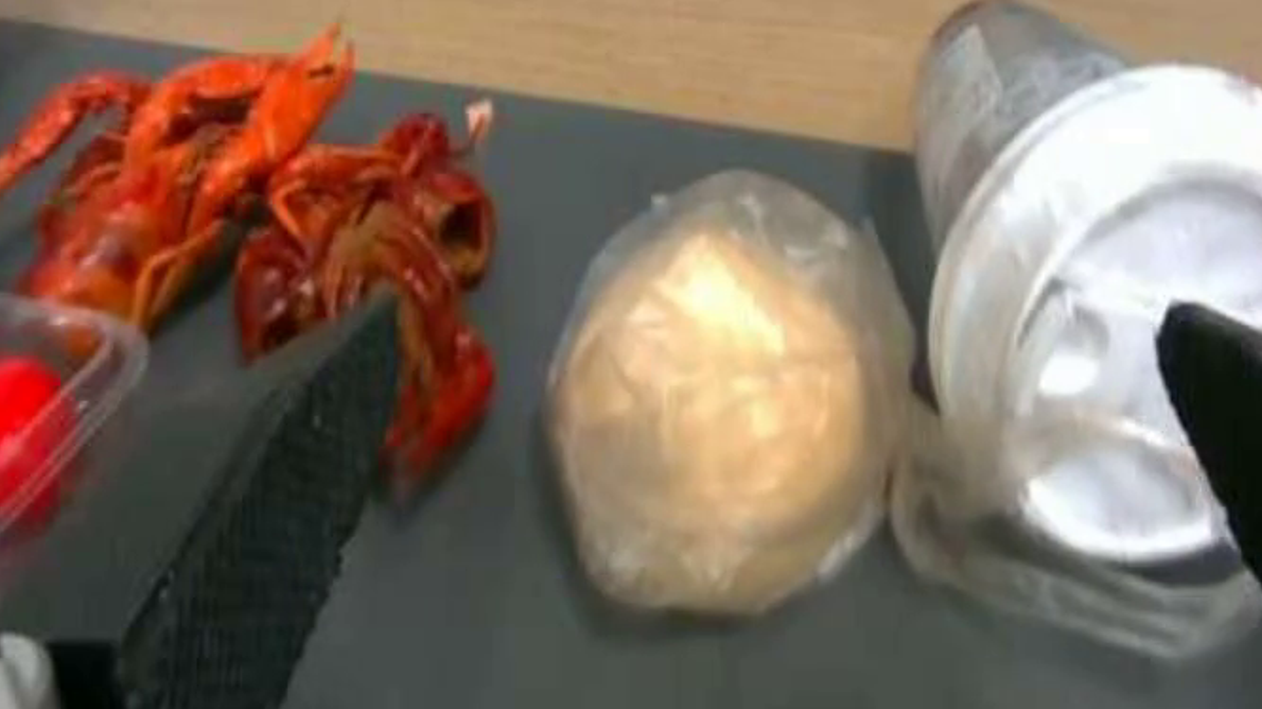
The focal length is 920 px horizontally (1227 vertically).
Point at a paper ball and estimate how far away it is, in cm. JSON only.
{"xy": [725, 392], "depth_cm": 20.1}
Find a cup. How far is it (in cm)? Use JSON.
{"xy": [1113, 263], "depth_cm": 18.3}
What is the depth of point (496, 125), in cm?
36.7
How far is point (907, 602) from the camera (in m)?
0.213
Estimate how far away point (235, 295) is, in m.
0.262
